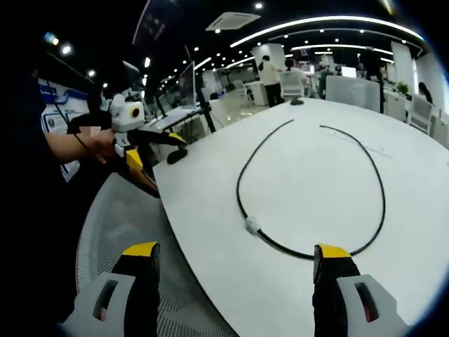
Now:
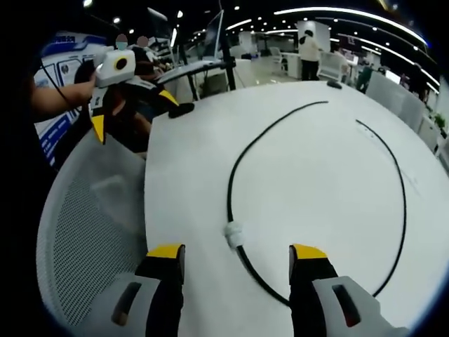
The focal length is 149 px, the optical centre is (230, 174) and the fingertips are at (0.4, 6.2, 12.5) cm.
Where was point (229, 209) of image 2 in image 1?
[243, 210]
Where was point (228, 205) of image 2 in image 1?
[241, 208]
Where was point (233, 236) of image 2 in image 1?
[252, 224]
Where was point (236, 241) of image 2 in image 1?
[255, 227]
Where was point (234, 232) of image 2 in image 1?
[252, 222]
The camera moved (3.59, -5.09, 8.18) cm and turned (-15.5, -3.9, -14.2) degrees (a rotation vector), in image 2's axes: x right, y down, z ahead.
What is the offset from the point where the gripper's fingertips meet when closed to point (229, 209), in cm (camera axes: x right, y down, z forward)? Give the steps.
In image 1: (243, 210)
Lens distortion: small
Without the rotation = (243, 210) rotated by (15.5, 3.9, 14.2) degrees = (249, 173)
Shift in y = 173 − 209 = -36 px
Pixels from centre = 173 − 174 = -1 px
Depth = (focal length × move down − pixels from centre × move ahead) ÷ shift = (149 × (-5.09) − (-1) × 8.18) ÷ (-36) = (-758.41 − (-8.18)) ÷ (-36) = -750.23 ÷ (-36) = 20.8 cm
Right of the camera = (x − centre x) × depth ÷ focal length = (229 − 230) × 20.8 ÷ 149 = -0.1 cm
Down from the camera = (y − centre y) × depth ÷ focal length = (209 − 174) × 20.8 ÷ 149 = 4.9 cm
From the fingertips = (right, down, depth) − fingertips = (-0.1, 4.9, 20.8) − (0.4, 6.2, 12.5) = (-0.5, -1.3, 8.3) cm
If I closed now, would that point be between the fingertips? no
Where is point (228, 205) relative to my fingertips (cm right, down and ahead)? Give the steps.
In image 1: (241, 208)
Lens distortion: small
Without the rotation = (241, 208) rotated by (15.5, 3.9, 14.2) degrees = (247, 170)
Shift in y = 170 − 205 = -35 px
Pixels from centre = 170 − 174 = -4 px
Depth = (focal length × move down − pixels from centre × move ahead) ÷ shift = (149 × (-5.09) − (-4) × 8.18) ÷ (-35) = (-758.41 − (-32.72)) ÷ (-35) = -725.69 ÷ (-35) = 20.7 cm
Right of the camera = (x − centre x) × depth ÷ focal length = (228 − 230) × 20.7 ÷ 149 = -0.3 cm
Down from the camera = (y − centre y) × depth ÷ focal length = (205 − 174) × 20.7 ÷ 149 = 4.3 cm
From the fingertips = (right, down, depth) − fingertips = (-0.3, 4.3, 20.7) − (0.4, 6.2, 12.5) = (-0.7, -1.9, 8.2) cm
If I closed now, would that point be between the fingertips? no
